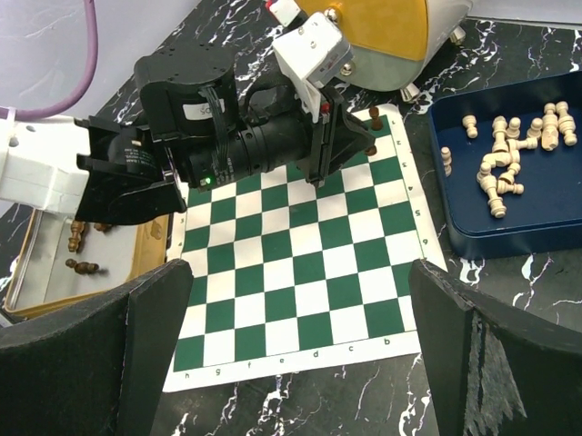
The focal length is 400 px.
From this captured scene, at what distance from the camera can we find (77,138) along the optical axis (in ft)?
1.03

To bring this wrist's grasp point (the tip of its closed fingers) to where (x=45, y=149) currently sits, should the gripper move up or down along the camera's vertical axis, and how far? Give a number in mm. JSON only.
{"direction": "up", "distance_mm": 68}

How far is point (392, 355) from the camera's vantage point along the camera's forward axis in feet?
1.24

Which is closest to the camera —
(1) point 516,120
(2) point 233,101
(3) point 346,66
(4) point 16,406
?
(4) point 16,406

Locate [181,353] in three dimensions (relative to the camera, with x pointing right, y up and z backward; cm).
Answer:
(-12.3, -15.4, -45.3)

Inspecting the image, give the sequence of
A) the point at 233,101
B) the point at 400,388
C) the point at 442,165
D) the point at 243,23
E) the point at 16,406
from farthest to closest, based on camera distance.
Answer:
the point at 243,23 > the point at 442,165 > the point at 400,388 > the point at 233,101 > the point at 16,406

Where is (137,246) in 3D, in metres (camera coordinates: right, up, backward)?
(-0.186, -0.035, -0.494)

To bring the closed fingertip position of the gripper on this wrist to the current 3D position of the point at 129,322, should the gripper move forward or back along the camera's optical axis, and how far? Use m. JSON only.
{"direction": "back", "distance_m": 0.047}

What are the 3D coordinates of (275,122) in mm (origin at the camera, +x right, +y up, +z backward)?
(-13, 84, -350)

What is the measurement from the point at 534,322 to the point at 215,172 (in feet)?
0.96

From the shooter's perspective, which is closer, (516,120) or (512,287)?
(512,287)

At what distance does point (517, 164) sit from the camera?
1.385ft

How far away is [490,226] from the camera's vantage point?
1.339 feet

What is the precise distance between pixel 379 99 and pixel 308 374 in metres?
0.38

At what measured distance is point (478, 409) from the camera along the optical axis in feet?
0.28

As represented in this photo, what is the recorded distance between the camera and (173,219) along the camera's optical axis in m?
0.56

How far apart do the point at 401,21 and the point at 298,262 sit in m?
0.29

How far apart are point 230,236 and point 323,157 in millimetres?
193

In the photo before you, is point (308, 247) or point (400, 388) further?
point (308, 247)

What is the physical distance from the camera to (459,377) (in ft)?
0.32

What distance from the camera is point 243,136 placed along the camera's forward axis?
1.114ft

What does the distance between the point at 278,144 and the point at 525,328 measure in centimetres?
29.3

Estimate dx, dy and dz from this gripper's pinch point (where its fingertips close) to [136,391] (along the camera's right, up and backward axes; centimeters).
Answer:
(-4.4, -2.7, 4.2)

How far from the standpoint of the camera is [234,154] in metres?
0.34

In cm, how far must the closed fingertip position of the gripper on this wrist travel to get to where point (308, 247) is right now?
32.0

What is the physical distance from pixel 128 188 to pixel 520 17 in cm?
58.1

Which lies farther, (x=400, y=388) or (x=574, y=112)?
(x=574, y=112)
